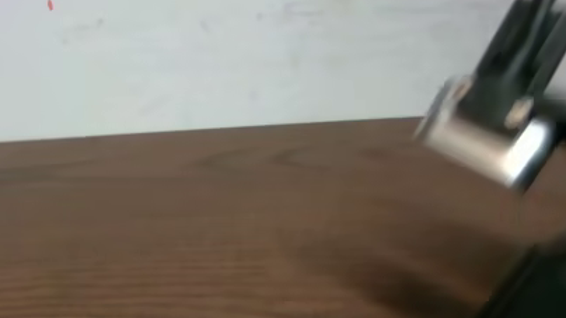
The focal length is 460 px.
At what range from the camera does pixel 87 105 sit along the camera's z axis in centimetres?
57.7

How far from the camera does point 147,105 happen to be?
583mm

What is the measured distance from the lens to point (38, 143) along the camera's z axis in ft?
1.922

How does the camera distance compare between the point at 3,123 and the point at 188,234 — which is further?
the point at 3,123

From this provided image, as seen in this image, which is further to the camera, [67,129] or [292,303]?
[67,129]

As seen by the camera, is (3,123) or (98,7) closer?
(98,7)

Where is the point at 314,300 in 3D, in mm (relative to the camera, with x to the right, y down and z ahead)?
(23, 105, 330)

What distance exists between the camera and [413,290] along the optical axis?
0.338 meters

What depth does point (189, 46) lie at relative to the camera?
557 millimetres

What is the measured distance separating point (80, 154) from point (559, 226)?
52.2cm

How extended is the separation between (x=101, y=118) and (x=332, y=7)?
320mm

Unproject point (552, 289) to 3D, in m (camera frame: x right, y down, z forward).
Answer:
(0.089, 0.043, 0.149)

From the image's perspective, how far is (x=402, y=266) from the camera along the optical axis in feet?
1.189

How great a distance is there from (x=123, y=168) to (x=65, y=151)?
103mm

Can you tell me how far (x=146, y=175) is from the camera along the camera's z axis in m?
0.503

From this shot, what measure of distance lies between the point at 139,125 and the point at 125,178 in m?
0.117

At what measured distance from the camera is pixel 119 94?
1.883 ft

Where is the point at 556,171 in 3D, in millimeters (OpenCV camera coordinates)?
(294, 14, 497)

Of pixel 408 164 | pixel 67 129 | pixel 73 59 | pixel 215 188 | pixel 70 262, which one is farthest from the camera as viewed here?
pixel 67 129

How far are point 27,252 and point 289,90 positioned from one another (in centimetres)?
35.4

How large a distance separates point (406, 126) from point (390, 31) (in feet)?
0.401

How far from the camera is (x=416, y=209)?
0.435 metres

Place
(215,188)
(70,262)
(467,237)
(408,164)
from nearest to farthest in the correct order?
1. (70,262)
2. (467,237)
3. (215,188)
4. (408,164)
